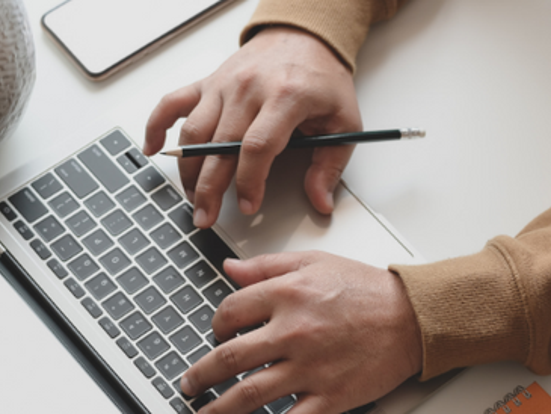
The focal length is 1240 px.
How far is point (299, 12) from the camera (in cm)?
91.5
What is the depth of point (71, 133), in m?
0.871
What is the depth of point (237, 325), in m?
0.780
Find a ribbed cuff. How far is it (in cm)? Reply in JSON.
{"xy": [467, 312], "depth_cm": 77.9}
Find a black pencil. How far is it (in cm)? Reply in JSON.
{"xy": [298, 141], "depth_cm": 86.4}
